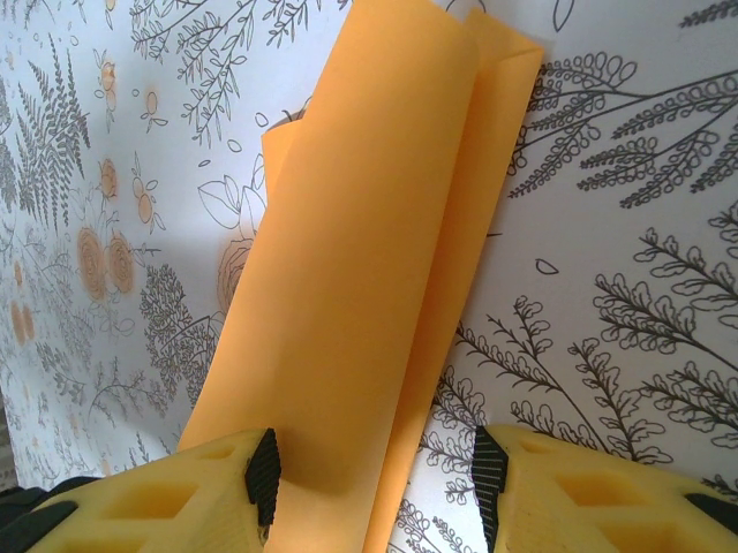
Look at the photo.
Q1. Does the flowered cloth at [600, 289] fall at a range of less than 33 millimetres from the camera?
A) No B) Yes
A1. A

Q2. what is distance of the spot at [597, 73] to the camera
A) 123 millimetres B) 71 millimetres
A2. B

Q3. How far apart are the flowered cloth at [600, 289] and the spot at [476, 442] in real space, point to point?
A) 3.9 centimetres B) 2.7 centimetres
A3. A

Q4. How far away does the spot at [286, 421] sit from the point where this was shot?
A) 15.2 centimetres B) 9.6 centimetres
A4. B

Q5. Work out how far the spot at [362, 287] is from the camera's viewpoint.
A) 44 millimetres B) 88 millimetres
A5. B

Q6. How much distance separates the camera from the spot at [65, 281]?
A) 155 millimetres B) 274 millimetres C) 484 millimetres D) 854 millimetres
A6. B

